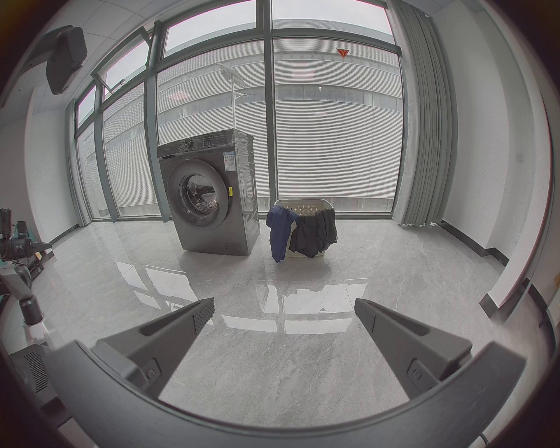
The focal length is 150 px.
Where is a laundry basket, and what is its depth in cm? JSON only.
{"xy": [302, 207], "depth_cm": 114.4}
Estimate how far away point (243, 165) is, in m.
0.912
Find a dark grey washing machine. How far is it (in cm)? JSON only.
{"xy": [207, 170], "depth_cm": 79.5}
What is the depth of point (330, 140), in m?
1.390
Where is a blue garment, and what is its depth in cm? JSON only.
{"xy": [281, 218], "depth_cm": 87.7}
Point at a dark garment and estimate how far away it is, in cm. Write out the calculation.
Position in the image: (313, 234)
Edges: (291, 236), (336, 231)
Span in the image = √((336 − 291)² + (236 − 231)²) = 45 px
True span ≈ 27.8 cm
Distance = focal length × true span / span in the image = 150 × 27.8 / 45 = 92.7 cm
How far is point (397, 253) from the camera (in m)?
1.012
